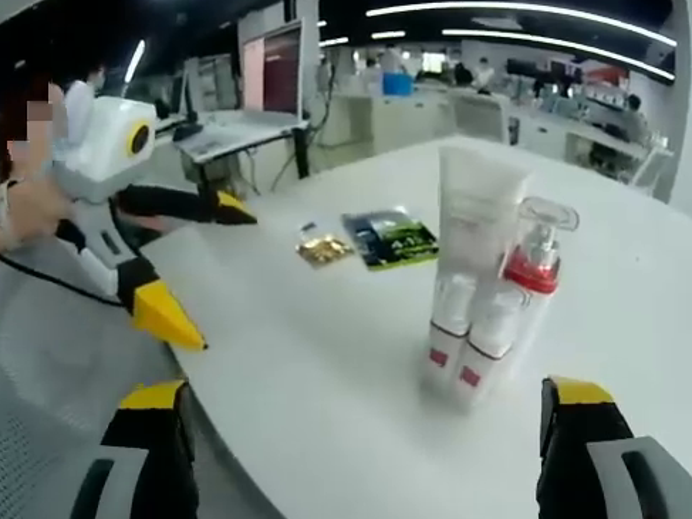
Work out how far the surface at (276, 140) is from the camera's viewpoint. -> roughly 0.6 m
Find the difference in distance from the camera, the surface at (499, 84) versus the surface at (522, 286). -> roughly 3.8 m
depth from camera for the surface at (471, 59) -> roughly 4.1 m
How far is the surface at (367, 113) from me, looking through this camera? -> roughly 3.2 m
From where the camera is, is the surface at (198, 78) the more distant one compared to the surface at (351, 511)? -> yes
